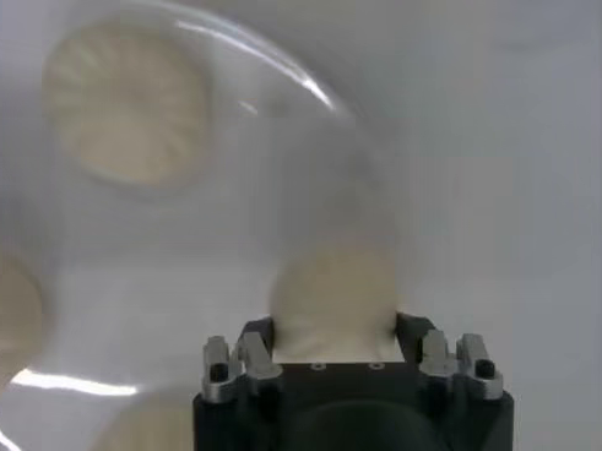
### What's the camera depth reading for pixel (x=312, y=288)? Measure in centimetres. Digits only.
22.1

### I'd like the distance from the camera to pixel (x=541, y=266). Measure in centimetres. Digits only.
31.1

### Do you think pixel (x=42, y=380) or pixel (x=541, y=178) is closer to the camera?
pixel (x=42, y=380)

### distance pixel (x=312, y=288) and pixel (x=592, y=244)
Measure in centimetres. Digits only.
25.9

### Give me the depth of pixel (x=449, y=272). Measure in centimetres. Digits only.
29.1

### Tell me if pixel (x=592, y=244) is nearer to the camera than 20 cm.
no

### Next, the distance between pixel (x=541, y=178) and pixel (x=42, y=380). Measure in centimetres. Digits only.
36.2

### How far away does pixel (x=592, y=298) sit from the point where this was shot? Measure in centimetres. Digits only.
32.4

